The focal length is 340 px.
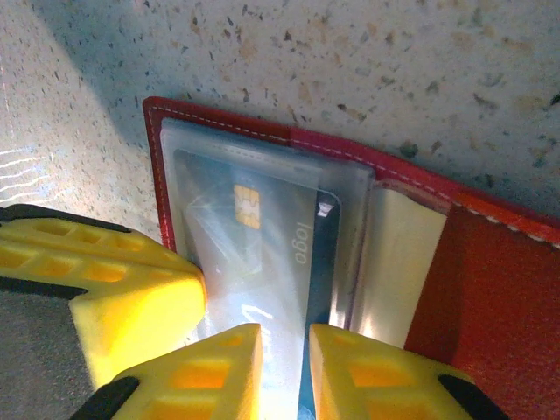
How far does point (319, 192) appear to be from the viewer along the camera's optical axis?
2.88 inches

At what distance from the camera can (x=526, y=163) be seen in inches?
2.24

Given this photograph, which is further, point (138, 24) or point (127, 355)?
point (138, 24)

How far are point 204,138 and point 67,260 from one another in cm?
5.2

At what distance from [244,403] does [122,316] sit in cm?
4.4

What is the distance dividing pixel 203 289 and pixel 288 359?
0.035 metres

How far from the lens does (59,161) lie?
0.213 m

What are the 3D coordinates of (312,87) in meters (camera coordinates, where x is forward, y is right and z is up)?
(0.078, 0.007, 0.029)

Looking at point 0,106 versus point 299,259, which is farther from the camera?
point 0,106

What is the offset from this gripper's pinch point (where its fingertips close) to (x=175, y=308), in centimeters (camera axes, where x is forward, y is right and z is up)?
(0.9, -3.3, 0.6)

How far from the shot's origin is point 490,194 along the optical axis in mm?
60

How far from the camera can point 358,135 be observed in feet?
0.246

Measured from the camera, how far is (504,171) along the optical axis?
5.9cm

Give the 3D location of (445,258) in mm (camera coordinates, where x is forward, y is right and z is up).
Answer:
(63, 30, -8)

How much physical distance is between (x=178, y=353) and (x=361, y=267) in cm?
4.4

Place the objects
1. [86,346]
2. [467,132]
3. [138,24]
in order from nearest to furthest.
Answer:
[467,132] → [86,346] → [138,24]

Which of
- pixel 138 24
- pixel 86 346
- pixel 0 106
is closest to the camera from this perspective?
pixel 86 346

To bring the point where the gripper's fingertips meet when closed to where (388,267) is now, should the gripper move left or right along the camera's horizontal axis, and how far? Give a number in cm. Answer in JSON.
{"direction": "right", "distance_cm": 2.2}

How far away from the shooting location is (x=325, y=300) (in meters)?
0.085

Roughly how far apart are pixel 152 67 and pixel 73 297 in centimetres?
7.7

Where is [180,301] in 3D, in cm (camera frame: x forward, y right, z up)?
(10.4, -3.0, -2.7)

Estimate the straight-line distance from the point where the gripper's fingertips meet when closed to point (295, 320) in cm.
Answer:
0.6

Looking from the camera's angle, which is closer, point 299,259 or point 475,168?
point 475,168

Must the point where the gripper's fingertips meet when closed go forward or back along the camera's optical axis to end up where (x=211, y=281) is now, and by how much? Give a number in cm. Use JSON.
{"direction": "forward", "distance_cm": 1.9}

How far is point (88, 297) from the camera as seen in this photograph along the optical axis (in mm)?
81

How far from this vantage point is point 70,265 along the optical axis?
3.74 inches
